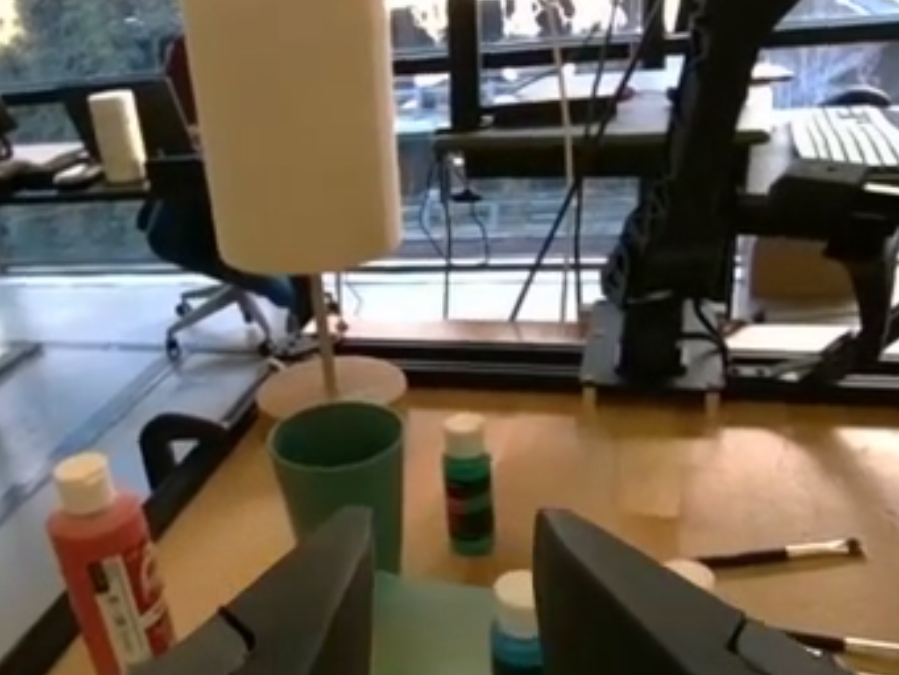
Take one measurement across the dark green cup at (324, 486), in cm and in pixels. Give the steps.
True size ≈ 7.3 cm
Edge pixels: (280, 486), (402, 486)
Apparent size = 402 − 280 = 122 px
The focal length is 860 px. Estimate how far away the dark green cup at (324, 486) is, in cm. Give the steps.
Distance from the camera = focal length × true size / apparent size = 860 × 7.3 / 122 = 51.5 cm
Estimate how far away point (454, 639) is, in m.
0.485
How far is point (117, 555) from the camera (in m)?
0.444
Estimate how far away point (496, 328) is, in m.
0.930
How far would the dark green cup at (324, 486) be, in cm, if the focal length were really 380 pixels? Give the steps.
Distance from the camera = focal length × true size / apparent size = 380 × 7.3 / 122 = 22.7 cm
